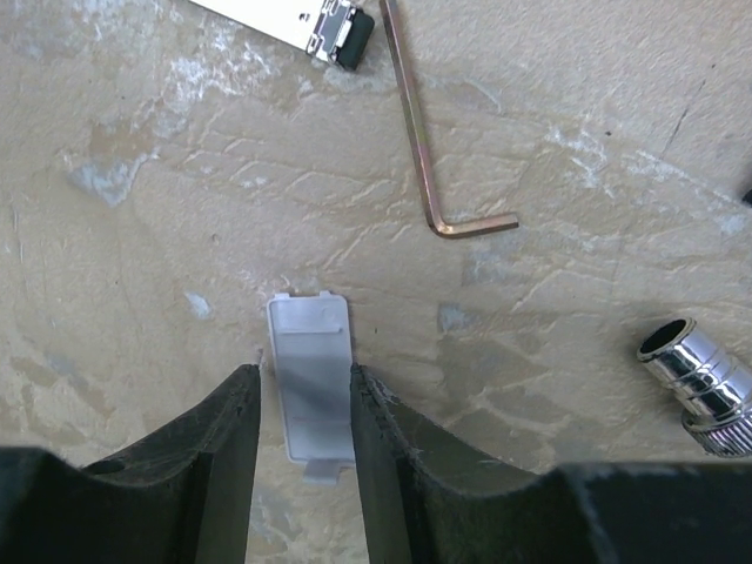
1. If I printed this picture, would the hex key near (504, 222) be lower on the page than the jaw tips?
no
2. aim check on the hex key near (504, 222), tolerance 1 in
no
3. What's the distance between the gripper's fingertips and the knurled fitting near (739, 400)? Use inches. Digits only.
4.1
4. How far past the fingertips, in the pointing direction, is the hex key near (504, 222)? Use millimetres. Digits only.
16
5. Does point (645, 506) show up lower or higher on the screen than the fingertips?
lower
